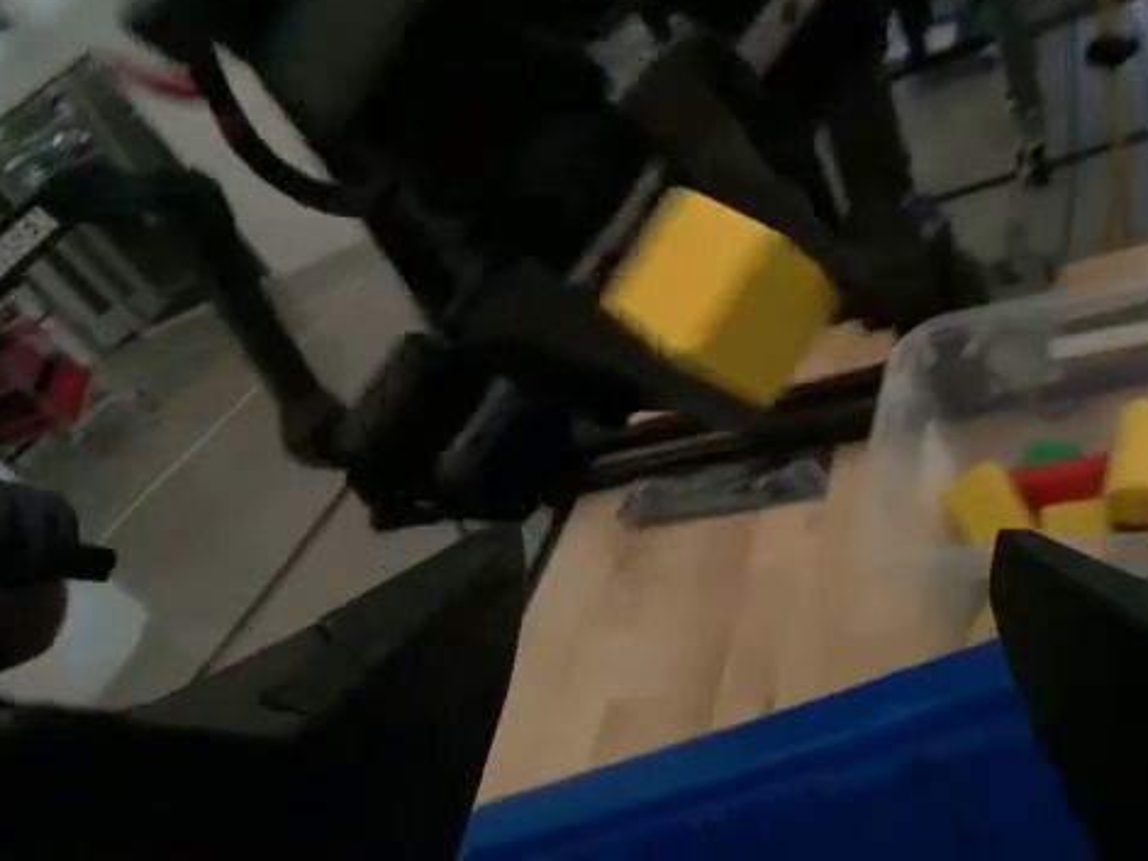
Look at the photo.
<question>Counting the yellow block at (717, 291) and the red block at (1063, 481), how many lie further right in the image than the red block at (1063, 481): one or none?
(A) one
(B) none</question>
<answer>(B)</answer>
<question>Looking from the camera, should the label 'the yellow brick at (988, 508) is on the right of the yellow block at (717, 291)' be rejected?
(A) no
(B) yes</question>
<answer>(A)</answer>
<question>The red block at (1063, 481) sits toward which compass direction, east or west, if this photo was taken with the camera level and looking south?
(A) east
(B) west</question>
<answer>(B)</answer>
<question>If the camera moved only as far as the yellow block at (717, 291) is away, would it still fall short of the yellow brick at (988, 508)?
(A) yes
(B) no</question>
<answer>(A)</answer>
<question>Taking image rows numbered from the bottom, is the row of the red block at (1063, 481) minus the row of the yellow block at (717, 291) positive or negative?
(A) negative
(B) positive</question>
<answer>(A)</answer>
